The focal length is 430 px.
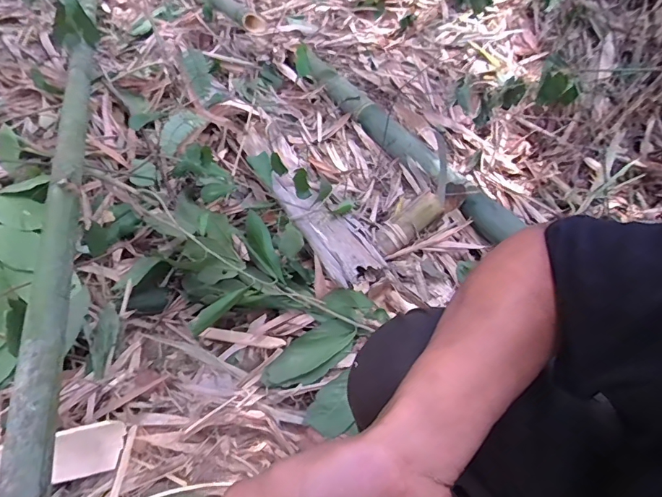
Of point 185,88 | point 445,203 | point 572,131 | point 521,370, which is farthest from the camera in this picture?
point 185,88

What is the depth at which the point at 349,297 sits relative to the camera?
767 mm

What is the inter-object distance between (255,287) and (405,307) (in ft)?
0.900

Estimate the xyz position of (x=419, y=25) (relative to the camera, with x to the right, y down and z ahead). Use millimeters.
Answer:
(303, -763, 1459)

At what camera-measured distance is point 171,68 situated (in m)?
1.177

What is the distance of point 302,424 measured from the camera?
0.721m

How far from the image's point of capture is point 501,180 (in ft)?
3.368

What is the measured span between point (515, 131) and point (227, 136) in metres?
0.739

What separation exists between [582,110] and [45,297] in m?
1.172

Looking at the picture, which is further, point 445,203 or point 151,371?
point 445,203

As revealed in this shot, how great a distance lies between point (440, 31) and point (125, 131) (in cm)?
102.1

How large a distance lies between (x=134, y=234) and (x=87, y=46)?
0.611 m

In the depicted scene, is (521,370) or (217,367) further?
(217,367)

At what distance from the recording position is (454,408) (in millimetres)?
263

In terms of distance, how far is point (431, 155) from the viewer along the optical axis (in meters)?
0.996

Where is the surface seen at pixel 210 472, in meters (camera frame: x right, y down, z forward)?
(-0.179, 0.333, 0.635)

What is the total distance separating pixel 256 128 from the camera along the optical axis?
3.362ft

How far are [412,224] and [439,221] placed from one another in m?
0.081

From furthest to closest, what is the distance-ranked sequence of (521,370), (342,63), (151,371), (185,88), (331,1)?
(331,1), (342,63), (185,88), (151,371), (521,370)

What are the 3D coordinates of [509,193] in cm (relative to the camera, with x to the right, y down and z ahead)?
(41.9, -12.8, 100.2)

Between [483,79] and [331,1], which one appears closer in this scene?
[483,79]

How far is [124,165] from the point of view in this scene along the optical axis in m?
1.036

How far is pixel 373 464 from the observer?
23.3 cm
